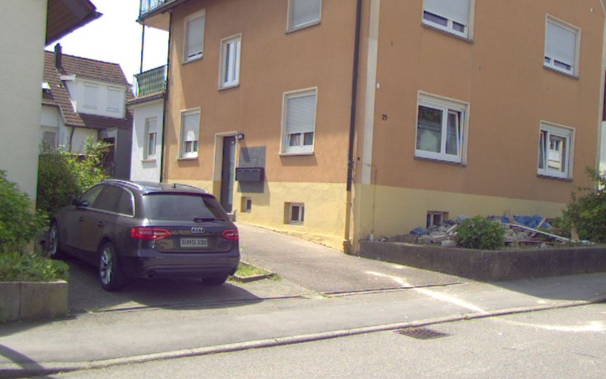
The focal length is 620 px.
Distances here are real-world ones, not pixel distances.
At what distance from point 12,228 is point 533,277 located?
28.5 ft

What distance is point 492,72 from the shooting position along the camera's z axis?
15579mm

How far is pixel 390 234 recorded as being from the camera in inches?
504

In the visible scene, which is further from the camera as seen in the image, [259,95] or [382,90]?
[259,95]

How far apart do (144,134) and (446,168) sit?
11.0m

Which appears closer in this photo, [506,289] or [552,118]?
[506,289]

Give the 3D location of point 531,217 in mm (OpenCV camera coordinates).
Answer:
(5955, 686, 16203)

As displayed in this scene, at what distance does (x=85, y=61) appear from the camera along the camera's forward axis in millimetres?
41222

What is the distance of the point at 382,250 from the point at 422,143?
10.6ft

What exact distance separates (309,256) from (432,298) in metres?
3.27

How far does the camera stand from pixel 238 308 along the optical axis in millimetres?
7454

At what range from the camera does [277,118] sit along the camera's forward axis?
1493 cm

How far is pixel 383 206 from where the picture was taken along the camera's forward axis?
13202 millimetres

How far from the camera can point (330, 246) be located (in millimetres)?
12892

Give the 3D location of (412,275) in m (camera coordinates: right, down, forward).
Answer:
(1.91, 1.43, 10.74)

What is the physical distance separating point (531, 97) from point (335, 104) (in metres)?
6.46

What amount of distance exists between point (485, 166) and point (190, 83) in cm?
878

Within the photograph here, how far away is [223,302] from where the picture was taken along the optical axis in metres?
7.76

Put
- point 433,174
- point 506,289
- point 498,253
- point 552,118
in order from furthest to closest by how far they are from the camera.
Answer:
point 552,118 > point 433,174 > point 498,253 > point 506,289

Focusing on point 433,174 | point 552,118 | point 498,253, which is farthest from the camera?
point 552,118

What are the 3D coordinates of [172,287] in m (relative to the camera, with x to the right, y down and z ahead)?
(-1.79, 1.28, 8.38)

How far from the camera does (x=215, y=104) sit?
56.3ft

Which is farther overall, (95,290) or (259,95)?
(259,95)
